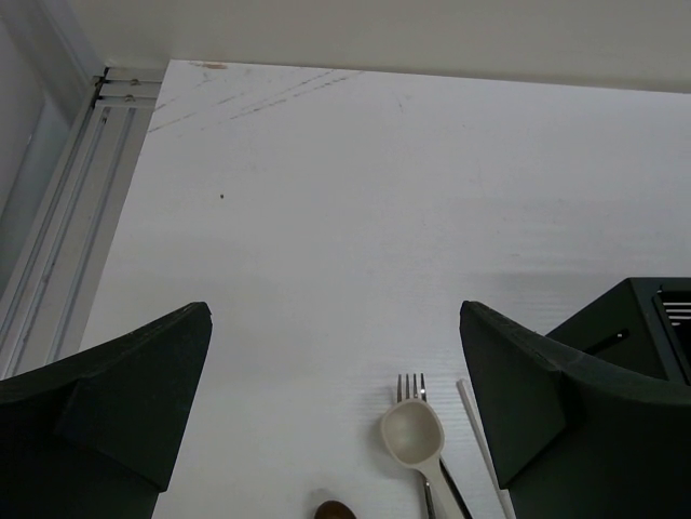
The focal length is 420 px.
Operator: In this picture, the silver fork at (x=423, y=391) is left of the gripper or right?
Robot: right
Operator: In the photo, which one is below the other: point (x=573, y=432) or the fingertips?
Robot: point (x=573, y=432)
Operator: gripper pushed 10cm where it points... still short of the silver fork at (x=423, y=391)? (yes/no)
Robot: no
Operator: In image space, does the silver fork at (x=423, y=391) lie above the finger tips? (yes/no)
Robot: no
